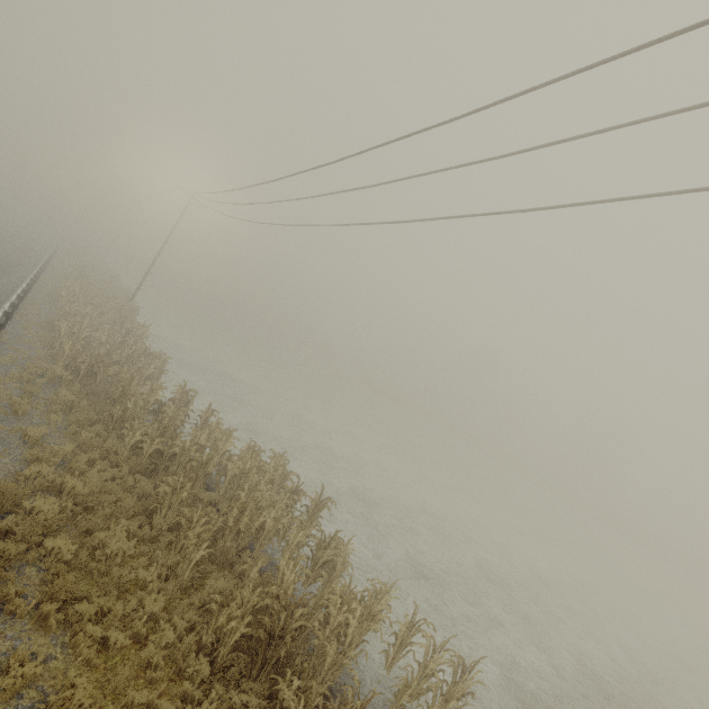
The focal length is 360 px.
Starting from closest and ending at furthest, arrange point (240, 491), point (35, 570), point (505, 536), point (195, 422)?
point (35, 570) < point (240, 491) < point (195, 422) < point (505, 536)

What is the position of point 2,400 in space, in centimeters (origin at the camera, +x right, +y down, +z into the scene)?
(-1130, 149, 1155)

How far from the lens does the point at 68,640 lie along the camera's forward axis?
247 inches

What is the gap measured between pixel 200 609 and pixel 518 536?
25603mm

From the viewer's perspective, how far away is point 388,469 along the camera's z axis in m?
26.6

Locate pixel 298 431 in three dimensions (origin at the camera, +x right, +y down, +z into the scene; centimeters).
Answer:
(-383, 536, 2479)

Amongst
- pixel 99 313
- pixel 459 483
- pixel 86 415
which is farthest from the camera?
pixel 459 483

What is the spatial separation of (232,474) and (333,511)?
19.5ft

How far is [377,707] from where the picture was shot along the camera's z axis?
26.6 feet

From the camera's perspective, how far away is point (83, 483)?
9.32 metres

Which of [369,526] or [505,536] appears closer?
[369,526]

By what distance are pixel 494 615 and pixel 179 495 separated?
12.9m

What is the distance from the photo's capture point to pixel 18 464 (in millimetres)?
9407

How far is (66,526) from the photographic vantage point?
27.6 ft

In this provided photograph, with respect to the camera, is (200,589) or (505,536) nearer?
(200,589)

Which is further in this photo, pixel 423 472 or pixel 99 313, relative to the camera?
pixel 423 472

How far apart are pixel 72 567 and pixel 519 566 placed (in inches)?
845

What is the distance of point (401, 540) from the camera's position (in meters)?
16.5

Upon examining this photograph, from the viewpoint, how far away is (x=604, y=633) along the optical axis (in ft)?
57.3
